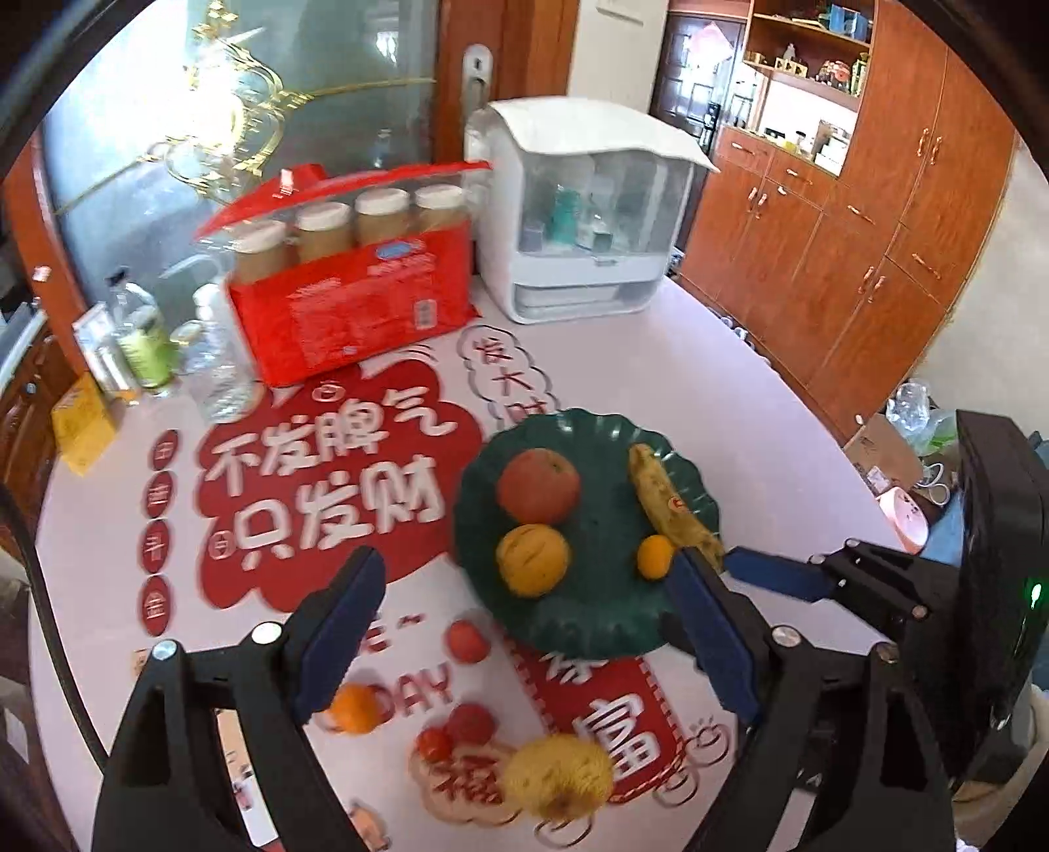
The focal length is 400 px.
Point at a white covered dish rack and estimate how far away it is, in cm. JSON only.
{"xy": [584, 223], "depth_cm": 43.2}
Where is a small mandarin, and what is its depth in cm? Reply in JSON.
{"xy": [654, 558], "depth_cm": 30.5}
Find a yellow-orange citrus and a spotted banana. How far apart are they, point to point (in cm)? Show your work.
Yellow-orange citrus: pixel (533, 559), depth ~ 27.3 cm
Spotted banana: pixel (669, 505), depth ~ 32.9 cm
Offset in the image plane ~ 12.3 cm
Depth offset = 32.9 - 27.3 = 5.6 cm
Total distance = sqrt(offset in the image plane**2 + depth offset**2) = sqrt(12.3**2 + 5.6**2) = 13.5 cm
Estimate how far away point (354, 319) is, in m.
0.40
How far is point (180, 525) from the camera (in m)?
0.30
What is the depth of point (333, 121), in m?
0.35
